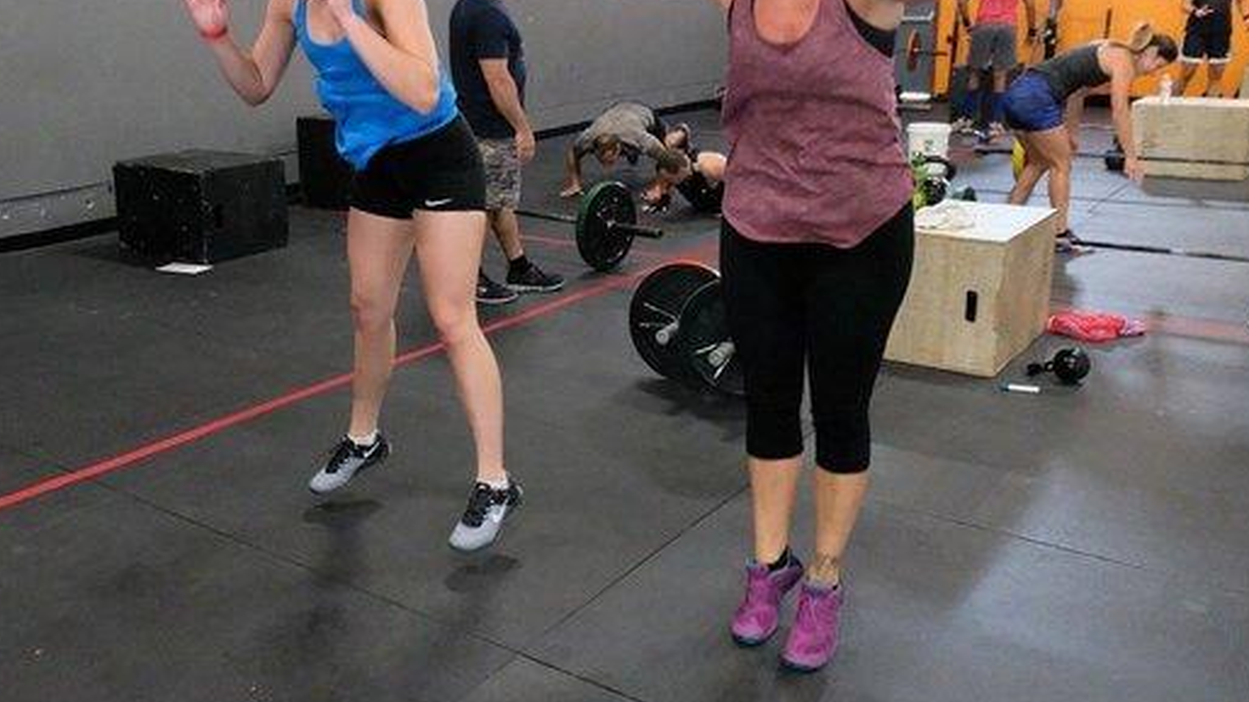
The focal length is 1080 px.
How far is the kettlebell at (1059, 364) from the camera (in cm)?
311.3
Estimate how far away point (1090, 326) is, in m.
3.604
